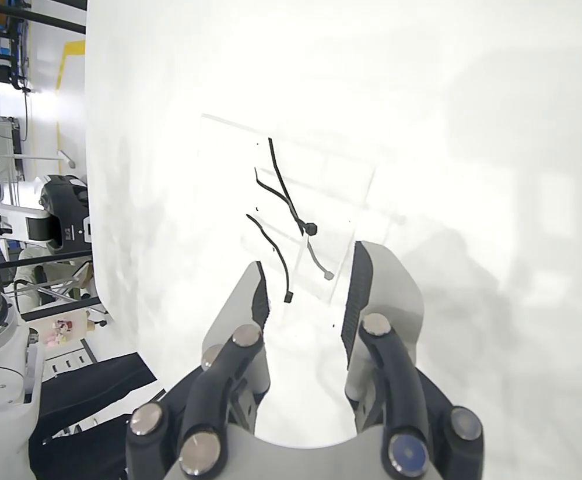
Query: The surface at <27, 129>: more than 520 cm from the lens or not? Return a boolean.
Result: false
Query: i need the depth for the surface at <222, 136>
Measure in cm.
Result: 21.8 cm
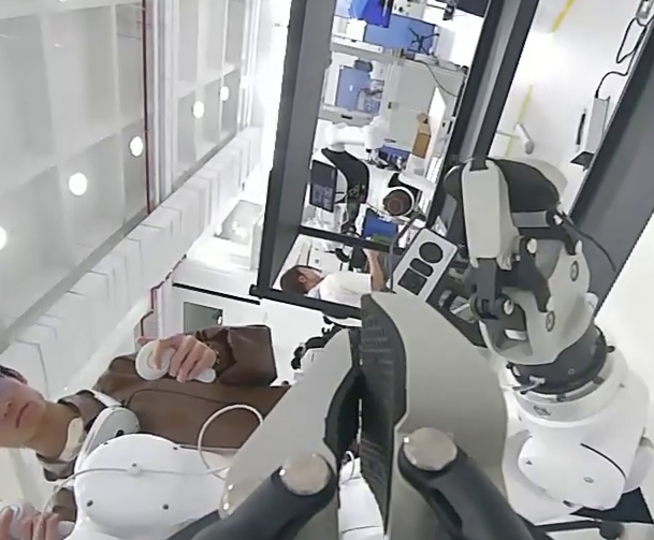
Query: The surface at <221, 293>: more than 600 cm from the lens or not? Return a boolean.
Result: false
Query: i need the depth for the surface at <30, 242>
Measure in cm.
Result: 395.8 cm
